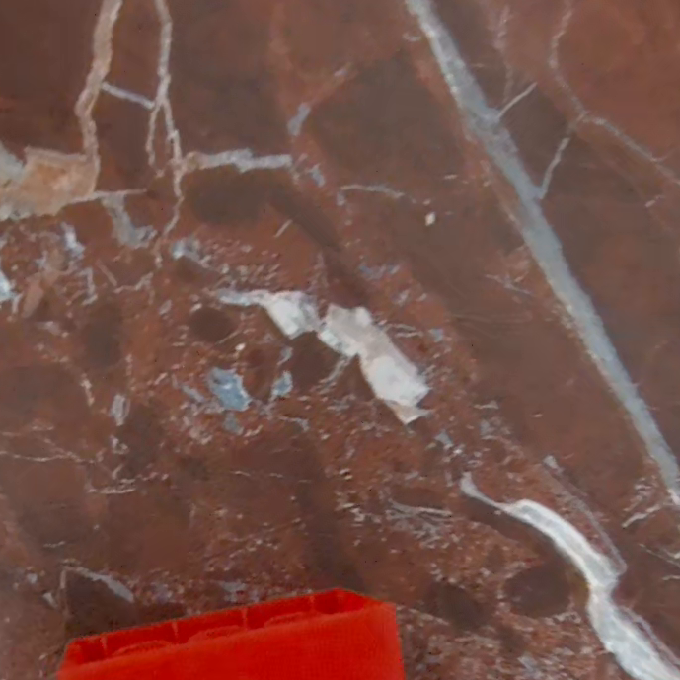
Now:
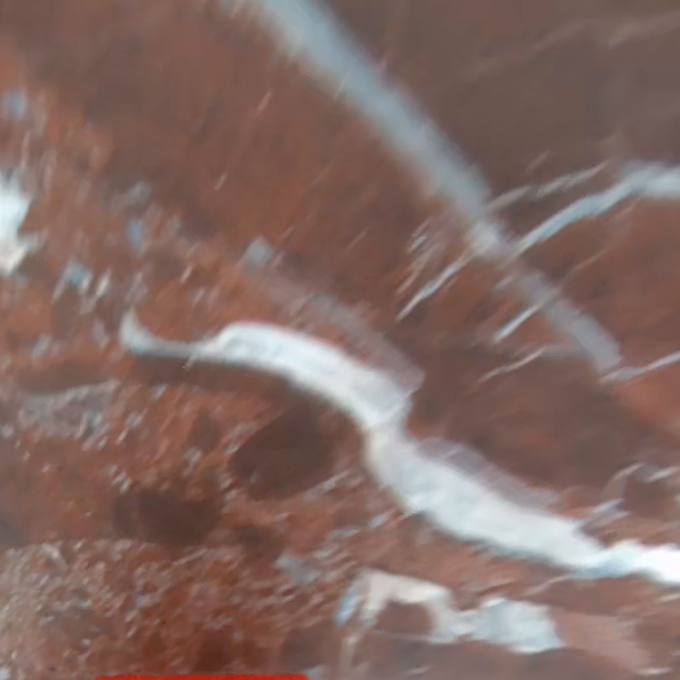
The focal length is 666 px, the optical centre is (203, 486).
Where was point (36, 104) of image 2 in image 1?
[447, 339]
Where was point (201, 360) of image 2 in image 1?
[503, 514]
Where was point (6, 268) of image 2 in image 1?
[404, 423]
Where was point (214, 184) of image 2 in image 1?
[534, 415]
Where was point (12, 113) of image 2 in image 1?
[432, 340]
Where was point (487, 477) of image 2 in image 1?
[653, 642]
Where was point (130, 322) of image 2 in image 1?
[467, 478]
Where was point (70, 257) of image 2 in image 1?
[443, 428]
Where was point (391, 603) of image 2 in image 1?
out of view
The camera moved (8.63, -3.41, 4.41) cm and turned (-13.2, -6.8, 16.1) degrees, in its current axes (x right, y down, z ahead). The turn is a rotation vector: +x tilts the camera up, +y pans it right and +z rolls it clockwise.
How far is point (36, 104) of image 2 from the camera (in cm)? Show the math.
Same point in image 1: (447, 339)
Lens distortion: small, but non-square pixels can throw off triangulation
Depth ≈ 9.9 cm
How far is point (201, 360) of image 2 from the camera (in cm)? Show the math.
Same point in image 1: (503, 514)
Lens distortion: small, but non-square pixels can throw off triangulation
Depth ≈ 10.5 cm
